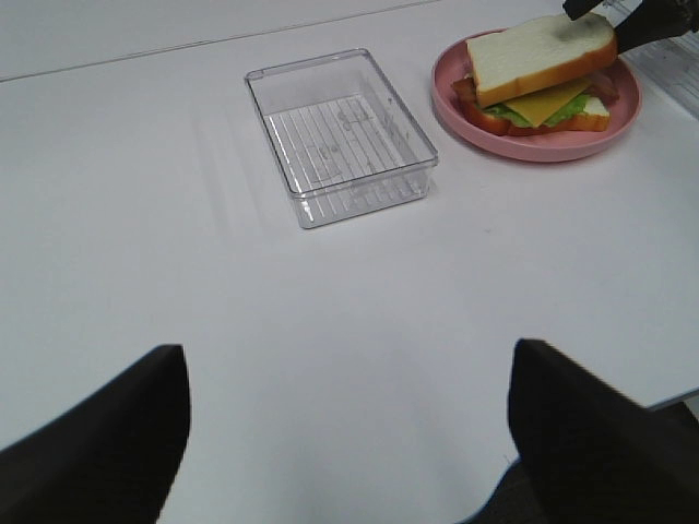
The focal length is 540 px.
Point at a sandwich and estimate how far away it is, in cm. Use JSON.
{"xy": [537, 81], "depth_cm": 51.5}
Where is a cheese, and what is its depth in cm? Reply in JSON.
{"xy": [537, 106], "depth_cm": 52.5}
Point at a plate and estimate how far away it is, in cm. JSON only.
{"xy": [561, 146], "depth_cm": 52.6}
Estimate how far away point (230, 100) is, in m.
0.597
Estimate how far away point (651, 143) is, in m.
0.538
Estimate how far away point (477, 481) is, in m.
0.335
